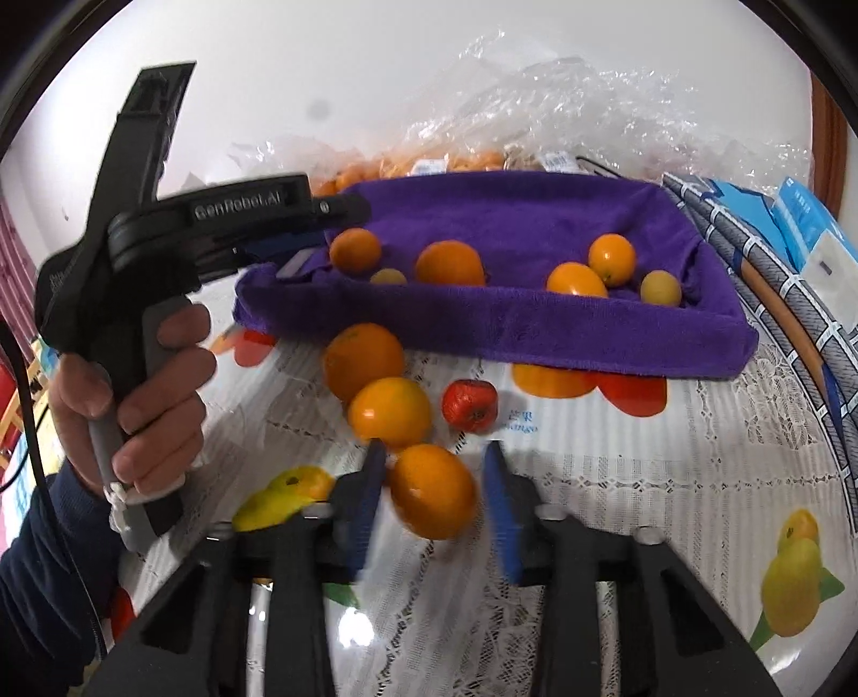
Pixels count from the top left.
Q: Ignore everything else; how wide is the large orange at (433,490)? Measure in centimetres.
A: 2.8 centimetres
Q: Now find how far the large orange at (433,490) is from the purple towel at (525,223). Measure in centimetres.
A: 24.2 centimetres
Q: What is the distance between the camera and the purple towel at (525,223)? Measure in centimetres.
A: 26.1 centimetres
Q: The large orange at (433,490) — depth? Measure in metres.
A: 0.101 metres
